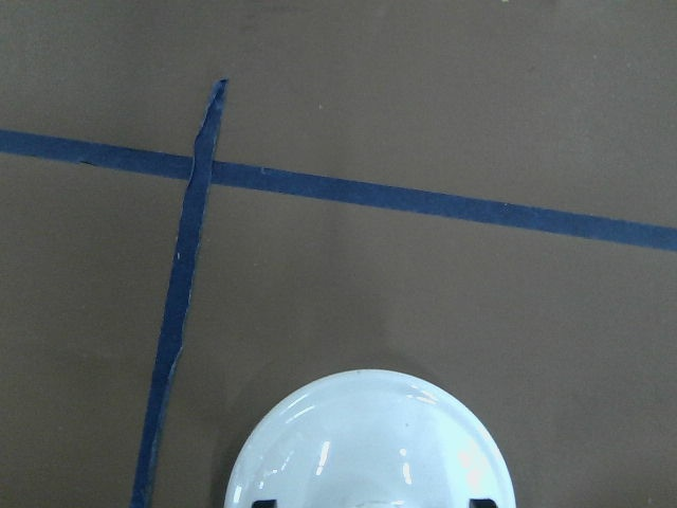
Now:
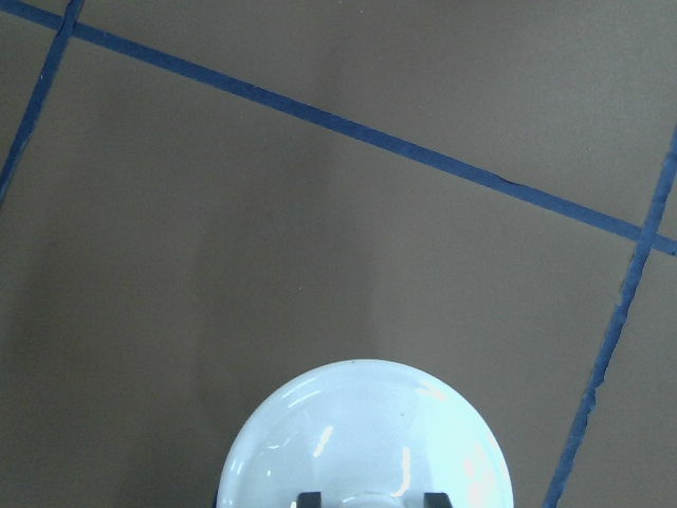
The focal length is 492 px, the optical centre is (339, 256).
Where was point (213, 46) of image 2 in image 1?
[434, 155]
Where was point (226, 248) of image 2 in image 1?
[530, 465]
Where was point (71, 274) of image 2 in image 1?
out of view
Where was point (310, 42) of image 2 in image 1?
[575, 122]
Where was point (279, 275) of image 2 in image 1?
[621, 489]
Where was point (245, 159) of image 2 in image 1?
[525, 317]
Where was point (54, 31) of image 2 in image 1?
[185, 183]
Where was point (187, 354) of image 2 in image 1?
out of view
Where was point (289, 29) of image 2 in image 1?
[540, 108]
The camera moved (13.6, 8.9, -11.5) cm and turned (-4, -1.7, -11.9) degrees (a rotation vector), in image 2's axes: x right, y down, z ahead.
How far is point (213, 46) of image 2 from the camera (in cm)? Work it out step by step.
Match in image 1: (434, 155)
Lens distortion: small
Corrected for the turn = (434, 155) rotated by (4, 1.7, 11.9) degrees = (474, 142)
Parallax in x = 474 - 213 = 261 px
Pixels from centre = 474 - 339 = 135 px
Depth = (focal length * move right - pixels from centre * move ahead) / parallax = (492 * 13.6 - 135 * (-11.5)) / 261 = (6691.2 - (-1552.5)) / 261 = 8243.7 / 261 = 31.6 cm
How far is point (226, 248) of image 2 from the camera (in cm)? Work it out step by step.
Match in image 1: (530, 465)
Lens distortion: small
Corrected for the turn = (530, 465) rotated by (4, 1.7, 11.9) degrees = (498, 463)
Parallax in x = 498 - 226 = 272 px
Pixels from centre = 498 - 339 = 159 px
Depth = (focal length * move right - pixels from centre * move ahead) / parallax = (492 * 13.6 - 159 * (-11.5)) / 272 = (6691.2 - (-1828.5)) / 272 = 8519.7 / 272 = 31.3 cm
